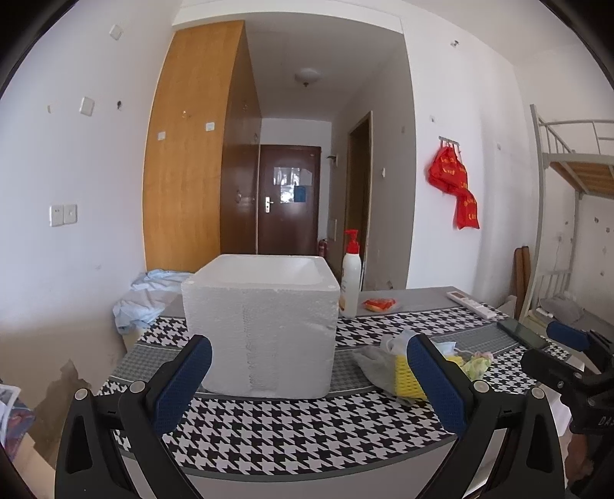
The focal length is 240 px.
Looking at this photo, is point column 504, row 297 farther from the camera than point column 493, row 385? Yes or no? yes
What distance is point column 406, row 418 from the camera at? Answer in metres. about 0.243 meters
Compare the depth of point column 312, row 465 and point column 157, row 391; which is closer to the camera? point column 157, row 391
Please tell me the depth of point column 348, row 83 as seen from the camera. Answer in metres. about 2.187 meters
